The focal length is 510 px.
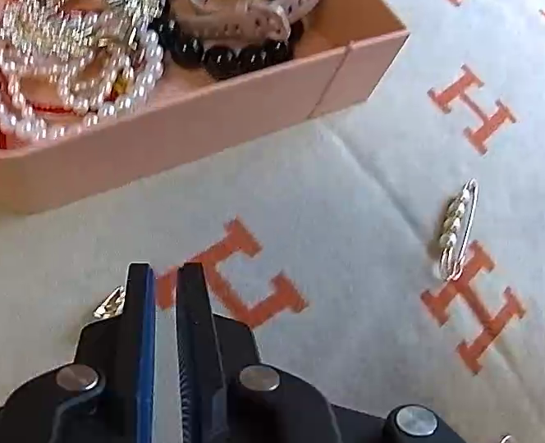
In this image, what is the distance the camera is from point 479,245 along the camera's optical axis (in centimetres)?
22.8

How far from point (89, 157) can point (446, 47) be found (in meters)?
0.219

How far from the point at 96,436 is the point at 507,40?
1.089ft

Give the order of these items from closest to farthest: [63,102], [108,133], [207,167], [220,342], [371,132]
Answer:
1. [220,342]
2. [108,133]
3. [63,102]
4. [207,167]
5. [371,132]

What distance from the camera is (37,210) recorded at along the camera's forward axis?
174 mm

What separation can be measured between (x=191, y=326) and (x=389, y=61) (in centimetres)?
16.3

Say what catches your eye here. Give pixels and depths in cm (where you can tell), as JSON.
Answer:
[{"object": "pearl pin", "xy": [458, 225], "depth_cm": 22.2}, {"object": "black bead bracelet", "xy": [224, 61]}, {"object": "pink box", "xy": [27, 184], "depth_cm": 15.4}]

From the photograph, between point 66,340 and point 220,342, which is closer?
point 220,342

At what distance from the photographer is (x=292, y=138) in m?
0.221

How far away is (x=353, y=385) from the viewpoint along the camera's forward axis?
0.187 metres

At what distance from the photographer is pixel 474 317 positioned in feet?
0.698

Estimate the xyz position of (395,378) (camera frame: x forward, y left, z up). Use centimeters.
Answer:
(19.3, -5.1, -6.3)

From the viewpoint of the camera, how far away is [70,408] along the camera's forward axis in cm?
7.1

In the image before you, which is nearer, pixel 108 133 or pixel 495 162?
pixel 108 133

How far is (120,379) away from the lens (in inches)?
3.25

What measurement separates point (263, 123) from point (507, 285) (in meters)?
0.140

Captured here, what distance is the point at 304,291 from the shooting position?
196 millimetres

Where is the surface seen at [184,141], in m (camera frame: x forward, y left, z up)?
(0.183, 0.032, 0.030)
